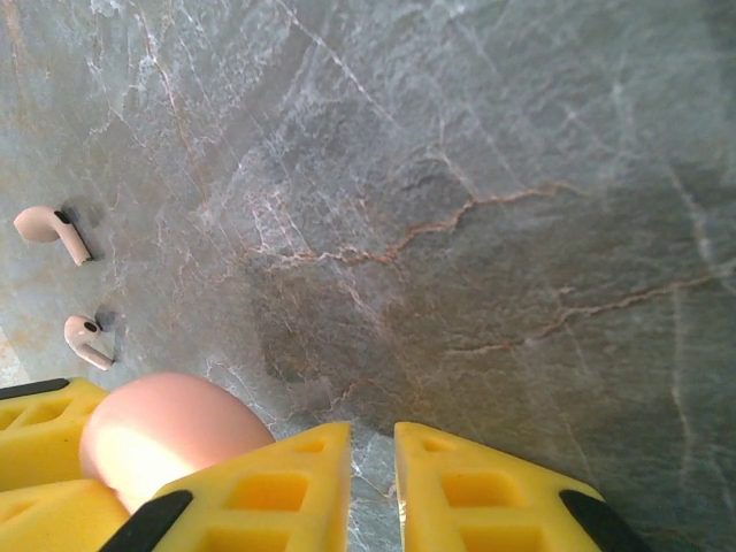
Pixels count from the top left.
In this photo, of the spot at pixel 71,414 and the spot at pixel 32,173, the more distant one is the spot at pixel 32,173.
Comparing how far the spot at pixel 572,273 and the spot at pixel 122,51 are from the camera, the farther is the spot at pixel 122,51.
The z-distance from the camera to the spot at pixel 435,431 is 0.08 meters.
The depth of the spot at pixel 242,46 is 0.08 meters.
